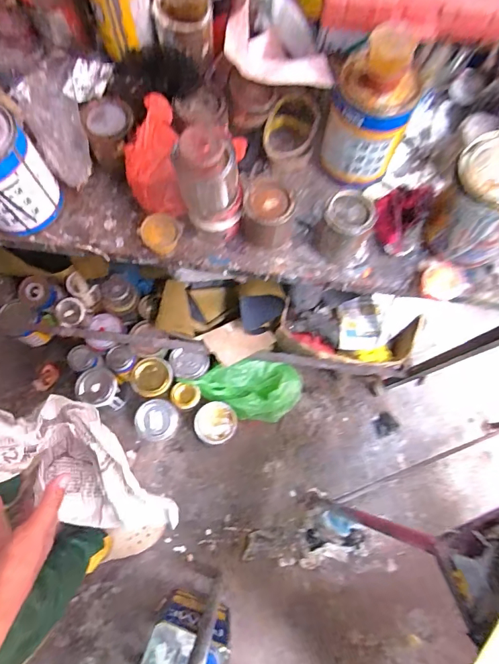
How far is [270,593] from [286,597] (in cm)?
4.0

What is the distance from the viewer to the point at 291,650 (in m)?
1.024

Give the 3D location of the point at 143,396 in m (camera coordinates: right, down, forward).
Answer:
(-0.278, 0.169, 1.103)

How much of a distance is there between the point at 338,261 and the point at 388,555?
2.922 feet

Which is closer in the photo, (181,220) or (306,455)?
(181,220)

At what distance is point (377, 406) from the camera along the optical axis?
1224 millimetres

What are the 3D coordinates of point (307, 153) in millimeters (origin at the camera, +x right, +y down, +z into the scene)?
(86, -263, 618)

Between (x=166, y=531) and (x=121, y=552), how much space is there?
11.7cm

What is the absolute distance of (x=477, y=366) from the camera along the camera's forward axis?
4.367ft

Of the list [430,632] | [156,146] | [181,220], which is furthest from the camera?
[430,632]

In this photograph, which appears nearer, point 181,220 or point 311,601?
point 181,220

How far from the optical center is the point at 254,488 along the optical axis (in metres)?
1.144

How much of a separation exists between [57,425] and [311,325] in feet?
2.140

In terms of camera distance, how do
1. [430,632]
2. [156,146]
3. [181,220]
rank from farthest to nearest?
[430,632], [181,220], [156,146]

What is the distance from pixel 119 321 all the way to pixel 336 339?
23.31 inches

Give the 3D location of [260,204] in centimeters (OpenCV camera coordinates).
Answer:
(1.5, -16.2, 53.3)

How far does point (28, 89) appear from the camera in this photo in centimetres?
53.1

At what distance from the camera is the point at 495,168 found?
0.475m

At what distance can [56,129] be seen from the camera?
1.794 ft

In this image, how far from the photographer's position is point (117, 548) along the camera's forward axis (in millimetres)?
1040

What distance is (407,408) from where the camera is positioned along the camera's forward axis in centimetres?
123.0

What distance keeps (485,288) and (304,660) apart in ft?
3.222

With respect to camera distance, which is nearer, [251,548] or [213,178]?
[213,178]
